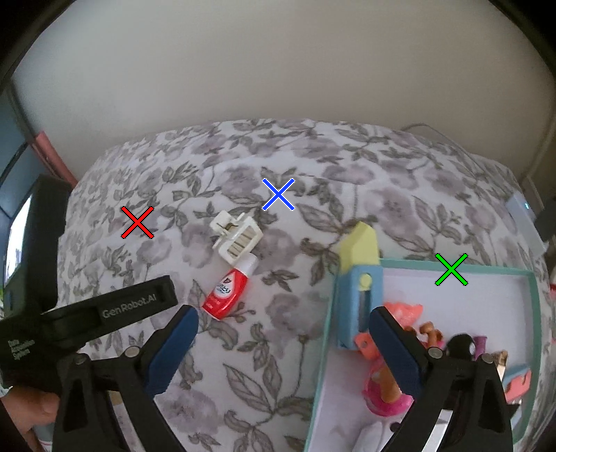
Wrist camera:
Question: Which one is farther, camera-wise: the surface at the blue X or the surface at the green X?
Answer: surface at the blue X

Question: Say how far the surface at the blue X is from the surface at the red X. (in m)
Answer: 0.223

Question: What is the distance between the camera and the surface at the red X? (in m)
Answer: 0.280

